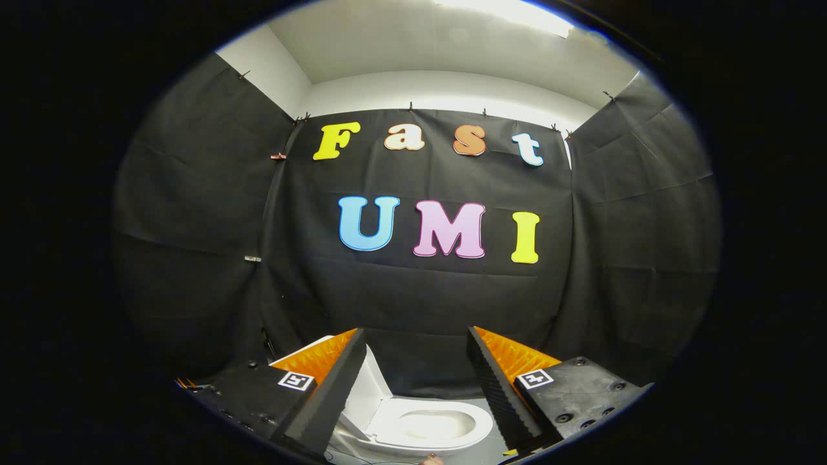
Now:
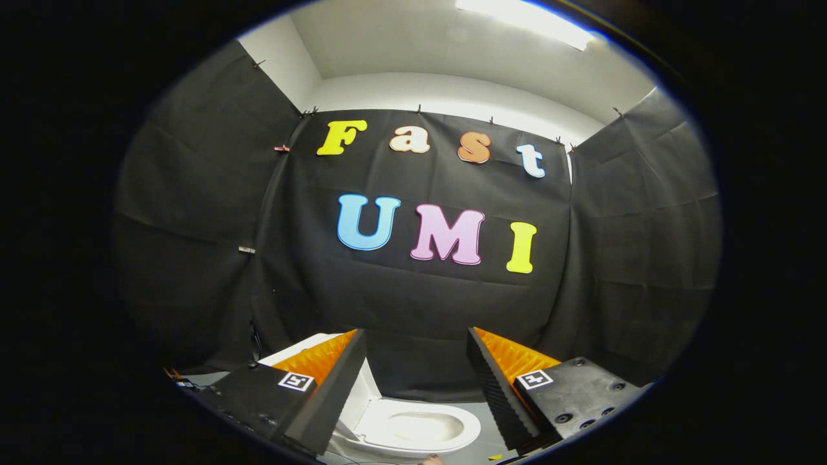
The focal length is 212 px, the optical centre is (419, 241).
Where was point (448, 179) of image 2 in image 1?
[446, 174]
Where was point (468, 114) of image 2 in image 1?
[460, 108]
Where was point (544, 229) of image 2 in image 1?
[547, 217]
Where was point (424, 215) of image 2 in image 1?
[424, 211]
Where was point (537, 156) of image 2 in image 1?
[534, 144]
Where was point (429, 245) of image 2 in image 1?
[432, 241]
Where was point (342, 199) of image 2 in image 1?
[342, 201]
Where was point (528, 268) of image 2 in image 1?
[534, 258]
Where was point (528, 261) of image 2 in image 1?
[533, 250]
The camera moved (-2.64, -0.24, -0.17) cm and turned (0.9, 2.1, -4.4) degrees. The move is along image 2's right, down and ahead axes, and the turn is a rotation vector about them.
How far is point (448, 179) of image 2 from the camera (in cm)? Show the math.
Same point in image 1: (446, 174)
Lens distortion: too large to triangulate
Depth ≈ 119.4 cm
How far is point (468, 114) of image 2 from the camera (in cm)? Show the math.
Same point in image 1: (460, 108)
Lens distortion: too large to triangulate
Depth ≈ 139.0 cm
